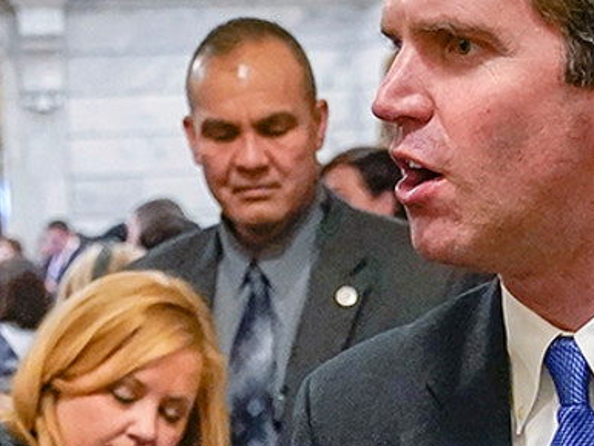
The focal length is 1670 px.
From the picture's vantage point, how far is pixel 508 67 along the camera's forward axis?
5.92 feet

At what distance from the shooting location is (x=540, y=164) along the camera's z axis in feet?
5.93

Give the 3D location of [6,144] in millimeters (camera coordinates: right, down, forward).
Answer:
(-2593, -705, 14817)

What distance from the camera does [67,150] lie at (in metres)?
14.8

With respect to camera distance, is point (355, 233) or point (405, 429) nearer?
point (405, 429)

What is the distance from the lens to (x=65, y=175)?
1479cm

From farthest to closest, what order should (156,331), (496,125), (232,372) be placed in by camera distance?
1. (232,372)
2. (156,331)
3. (496,125)

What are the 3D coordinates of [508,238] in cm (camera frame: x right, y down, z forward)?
(23, 2, 181)

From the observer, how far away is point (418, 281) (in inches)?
143

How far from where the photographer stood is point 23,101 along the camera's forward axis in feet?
48.1

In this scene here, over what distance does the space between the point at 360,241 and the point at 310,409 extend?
1.75 meters

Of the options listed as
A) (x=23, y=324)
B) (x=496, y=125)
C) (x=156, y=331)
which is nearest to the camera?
(x=496, y=125)

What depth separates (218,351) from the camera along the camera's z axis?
10.1 ft

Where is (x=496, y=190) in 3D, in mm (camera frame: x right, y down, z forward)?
(212, -34, 1800)

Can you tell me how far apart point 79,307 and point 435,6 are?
132 centimetres

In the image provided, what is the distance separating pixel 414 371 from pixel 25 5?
1290 centimetres

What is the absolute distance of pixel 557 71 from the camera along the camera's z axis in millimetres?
1802

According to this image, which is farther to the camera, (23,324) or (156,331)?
(23,324)

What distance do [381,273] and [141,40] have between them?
11.4 metres

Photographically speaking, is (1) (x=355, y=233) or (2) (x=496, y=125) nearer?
(2) (x=496, y=125)

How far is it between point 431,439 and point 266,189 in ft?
6.18

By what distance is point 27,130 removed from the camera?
14725mm

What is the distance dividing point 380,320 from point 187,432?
65cm
